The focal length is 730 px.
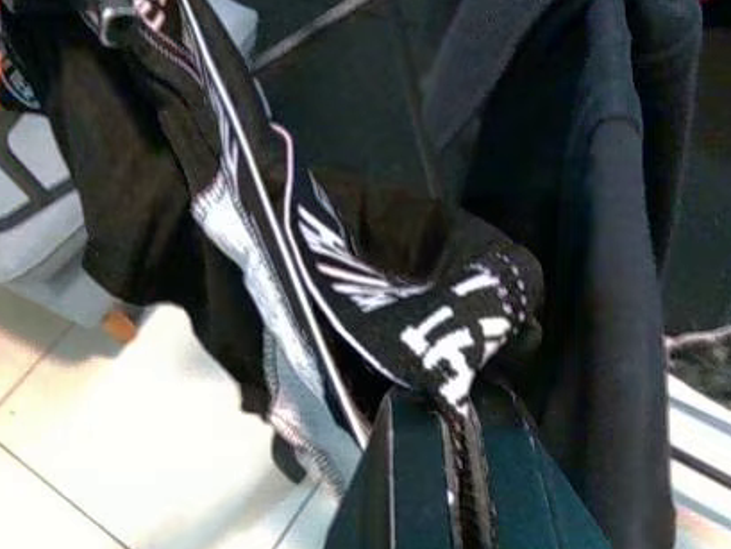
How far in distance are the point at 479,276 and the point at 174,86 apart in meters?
0.14

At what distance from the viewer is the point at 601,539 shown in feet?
0.24

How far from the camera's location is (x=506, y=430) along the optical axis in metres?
0.08

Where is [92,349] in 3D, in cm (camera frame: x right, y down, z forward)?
(-40.2, 11.2, 105.5)

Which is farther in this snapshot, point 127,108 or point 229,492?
point 229,492

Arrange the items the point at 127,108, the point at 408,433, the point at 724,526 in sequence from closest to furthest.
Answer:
1. the point at 408,433
2. the point at 127,108
3. the point at 724,526

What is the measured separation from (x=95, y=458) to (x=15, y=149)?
1.370 feet

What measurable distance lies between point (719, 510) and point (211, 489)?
60.9 cm

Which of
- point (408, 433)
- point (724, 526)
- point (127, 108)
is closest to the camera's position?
point (408, 433)

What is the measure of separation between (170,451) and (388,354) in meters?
0.93

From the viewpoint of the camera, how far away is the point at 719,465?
793mm

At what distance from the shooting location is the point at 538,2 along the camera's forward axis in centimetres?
17.9

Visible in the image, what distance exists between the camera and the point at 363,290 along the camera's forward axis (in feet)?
0.38

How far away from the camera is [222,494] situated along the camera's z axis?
2.993 ft

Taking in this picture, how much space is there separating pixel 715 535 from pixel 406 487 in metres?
0.83

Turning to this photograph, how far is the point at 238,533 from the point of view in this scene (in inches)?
34.75

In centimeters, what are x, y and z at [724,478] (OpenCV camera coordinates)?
(39.9, 22.7, 77.4)

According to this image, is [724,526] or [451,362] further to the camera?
[724,526]

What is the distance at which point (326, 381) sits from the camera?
0.11m

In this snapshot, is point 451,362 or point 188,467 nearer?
point 451,362

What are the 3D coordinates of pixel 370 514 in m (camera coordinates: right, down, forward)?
(0.001, 0.025, 0.074)

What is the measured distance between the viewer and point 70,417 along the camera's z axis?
1.01 meters

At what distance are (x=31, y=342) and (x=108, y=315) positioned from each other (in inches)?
7.49
